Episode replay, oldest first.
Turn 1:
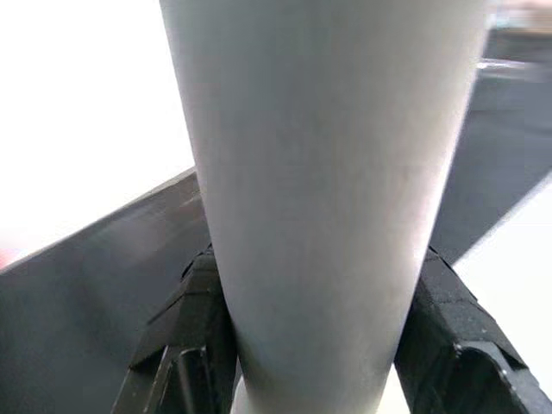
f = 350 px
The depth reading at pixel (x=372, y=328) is 57 mm.
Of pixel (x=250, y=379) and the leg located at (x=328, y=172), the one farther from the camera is pixel (x=250, y=379).
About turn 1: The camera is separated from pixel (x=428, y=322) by 61 mm.
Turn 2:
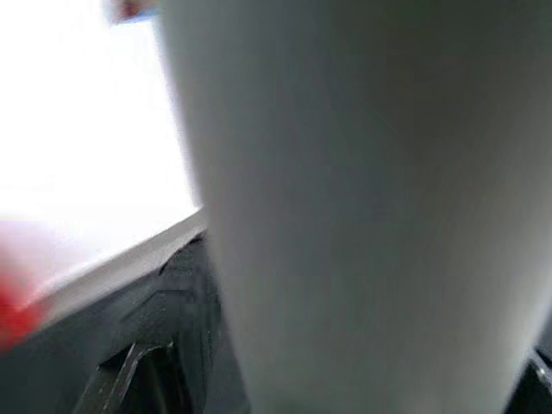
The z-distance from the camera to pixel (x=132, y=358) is 61 mm.
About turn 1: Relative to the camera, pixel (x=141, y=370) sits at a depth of 58 mm.
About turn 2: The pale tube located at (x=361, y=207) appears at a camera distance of 43 mm.
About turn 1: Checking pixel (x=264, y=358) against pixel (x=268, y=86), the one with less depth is pixel (x=268, y=86).
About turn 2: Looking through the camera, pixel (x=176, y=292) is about 69 mm away.
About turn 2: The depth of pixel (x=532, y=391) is 62 mm.
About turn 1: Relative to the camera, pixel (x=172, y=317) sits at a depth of 64 mm.
